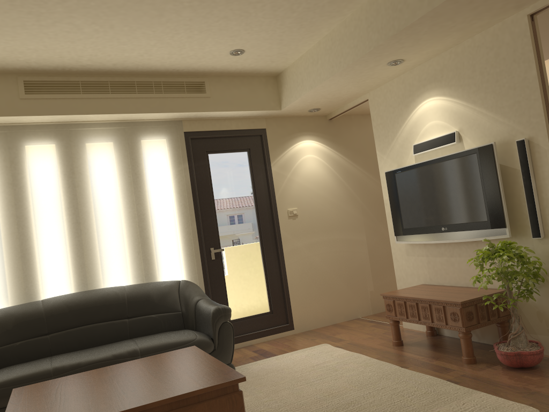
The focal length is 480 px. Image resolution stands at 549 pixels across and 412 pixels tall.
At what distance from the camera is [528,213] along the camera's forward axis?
11.9 ft

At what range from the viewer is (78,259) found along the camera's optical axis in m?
4.69

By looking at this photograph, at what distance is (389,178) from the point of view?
4.92m

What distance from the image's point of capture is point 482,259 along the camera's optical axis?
3628 mm

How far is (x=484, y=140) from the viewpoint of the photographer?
13.0 feet

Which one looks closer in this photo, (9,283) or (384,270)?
(9,283)

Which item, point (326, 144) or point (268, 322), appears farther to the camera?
point (326, 144)

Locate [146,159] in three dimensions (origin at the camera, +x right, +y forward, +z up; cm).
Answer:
(-136, 507, 50)

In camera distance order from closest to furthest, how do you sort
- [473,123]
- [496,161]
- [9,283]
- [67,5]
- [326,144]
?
1. [67,5]
2. [496,161]
3. [473,123]
4. [9,283]
5. [326,144]

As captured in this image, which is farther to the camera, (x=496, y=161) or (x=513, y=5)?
(x=496, y=161)

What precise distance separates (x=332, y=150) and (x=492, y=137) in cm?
245

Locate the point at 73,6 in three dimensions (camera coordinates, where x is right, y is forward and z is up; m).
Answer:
(-1.42, 3.35, 1.41)

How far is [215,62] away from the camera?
4.80 m

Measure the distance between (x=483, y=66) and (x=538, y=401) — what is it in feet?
8.32

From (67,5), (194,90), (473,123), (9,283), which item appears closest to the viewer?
(67,5)

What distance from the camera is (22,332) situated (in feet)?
13.3

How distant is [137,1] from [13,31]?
1013 mm

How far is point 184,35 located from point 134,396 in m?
2.92

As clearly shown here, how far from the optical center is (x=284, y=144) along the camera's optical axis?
581 cm

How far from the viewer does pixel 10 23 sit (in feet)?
11.4

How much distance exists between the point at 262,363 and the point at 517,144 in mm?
2920

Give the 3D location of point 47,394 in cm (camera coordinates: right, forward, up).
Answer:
(-133, 278, -110)

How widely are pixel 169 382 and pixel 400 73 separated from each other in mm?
3586
